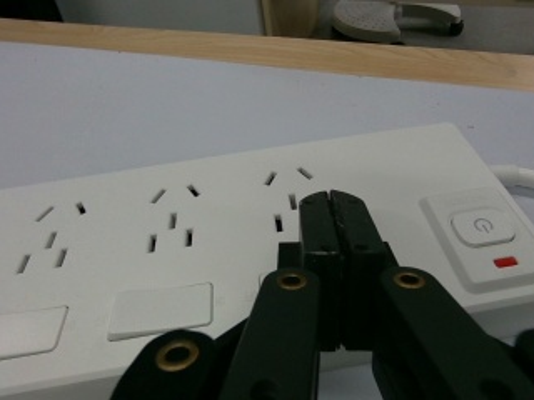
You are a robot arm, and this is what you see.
How wide must the gripper open to fit around the power button at (481, 225)? In inches, please. Answer in JSON.
=> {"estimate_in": 0.7}
Depth to the power strip at (99, 262), please. In inches, please. Answer in JSON.
=> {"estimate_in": 4.7}
How far back from the lens is the power button at (481, 225)? In inches, please. Answer in JSON.
=> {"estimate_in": 4.5}
